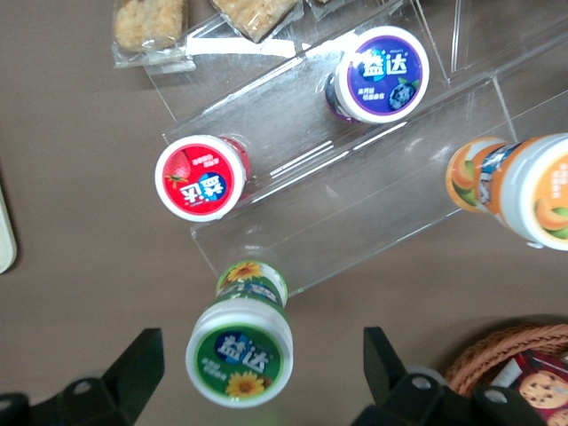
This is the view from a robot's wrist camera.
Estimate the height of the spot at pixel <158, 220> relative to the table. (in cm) 0.0 cm
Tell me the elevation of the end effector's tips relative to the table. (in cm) 24.4 cm
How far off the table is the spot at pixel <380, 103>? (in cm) 17.1 cm
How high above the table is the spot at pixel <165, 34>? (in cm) 5.4 cm
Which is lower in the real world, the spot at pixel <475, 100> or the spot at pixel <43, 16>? the spot at pixel <43, 16>
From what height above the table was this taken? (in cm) 38.5 cm
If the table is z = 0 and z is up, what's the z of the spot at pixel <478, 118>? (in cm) 14.9 cm
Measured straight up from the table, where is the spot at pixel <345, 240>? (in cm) 14.6 cm
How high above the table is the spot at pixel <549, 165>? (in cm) 23.2 cm
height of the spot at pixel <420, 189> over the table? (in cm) 14.8 cm
